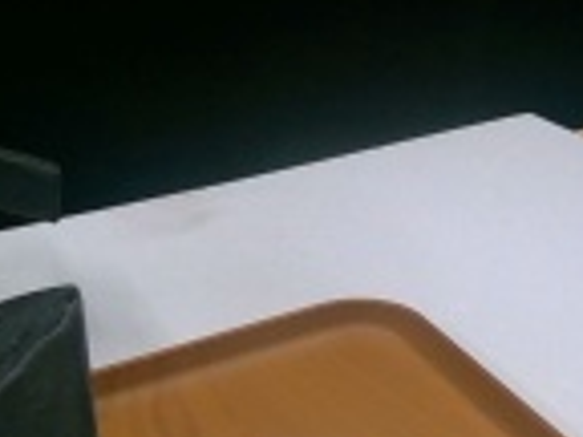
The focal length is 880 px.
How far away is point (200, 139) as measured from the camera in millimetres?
1033

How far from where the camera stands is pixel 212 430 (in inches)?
12.77

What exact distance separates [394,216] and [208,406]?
18.8 cm

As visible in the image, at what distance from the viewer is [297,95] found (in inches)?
42.63

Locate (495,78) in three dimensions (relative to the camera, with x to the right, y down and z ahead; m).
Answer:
(0.293, -0.198, 1.241)

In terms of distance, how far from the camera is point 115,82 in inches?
37.97

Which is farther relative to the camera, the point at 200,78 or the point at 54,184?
the point at 200,78

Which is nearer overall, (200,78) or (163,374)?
(163,374)

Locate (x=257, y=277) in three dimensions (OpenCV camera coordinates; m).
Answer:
(-0.016, 0.029, 0.435)

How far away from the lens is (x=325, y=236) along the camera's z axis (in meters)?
0.470

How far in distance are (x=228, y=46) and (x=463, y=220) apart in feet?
1.951

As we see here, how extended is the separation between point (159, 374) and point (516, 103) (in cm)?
103.0

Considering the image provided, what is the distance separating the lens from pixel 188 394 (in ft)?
1.141

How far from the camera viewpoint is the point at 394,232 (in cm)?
47.0

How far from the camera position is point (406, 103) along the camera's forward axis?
117.0 centimetres

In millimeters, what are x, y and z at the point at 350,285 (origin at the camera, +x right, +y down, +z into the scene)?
(29, 32, 421)

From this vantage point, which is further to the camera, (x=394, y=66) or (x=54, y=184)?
(x=394, y=66)

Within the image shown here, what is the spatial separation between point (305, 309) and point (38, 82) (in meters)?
0.630

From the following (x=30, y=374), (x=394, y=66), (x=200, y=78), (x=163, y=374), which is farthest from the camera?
(x=394, y=66)

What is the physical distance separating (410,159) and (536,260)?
152 mm

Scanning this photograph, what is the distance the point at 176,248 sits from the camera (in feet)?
1.555

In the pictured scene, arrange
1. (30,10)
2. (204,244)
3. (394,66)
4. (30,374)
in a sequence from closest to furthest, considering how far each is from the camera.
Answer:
(30,374)
(204,244)
(30,10)
(394,66)
